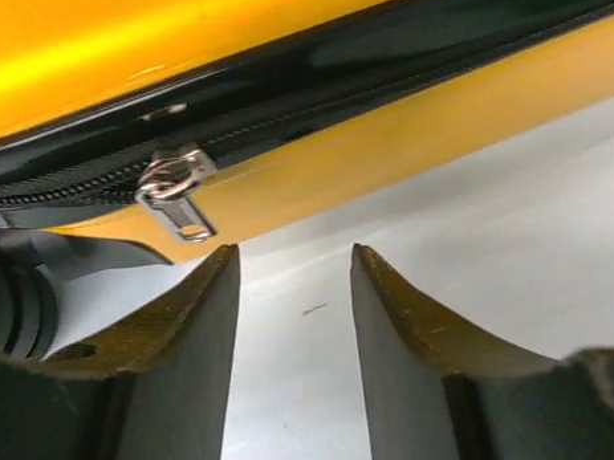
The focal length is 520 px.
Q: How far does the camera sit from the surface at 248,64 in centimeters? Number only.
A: 9.4
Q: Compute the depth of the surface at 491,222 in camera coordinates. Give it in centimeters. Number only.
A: 22.2
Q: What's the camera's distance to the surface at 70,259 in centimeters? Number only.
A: 18.9
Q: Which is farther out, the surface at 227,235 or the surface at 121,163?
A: surface at 227,235
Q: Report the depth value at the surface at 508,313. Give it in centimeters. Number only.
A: 21.0
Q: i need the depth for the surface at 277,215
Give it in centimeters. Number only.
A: 18.5
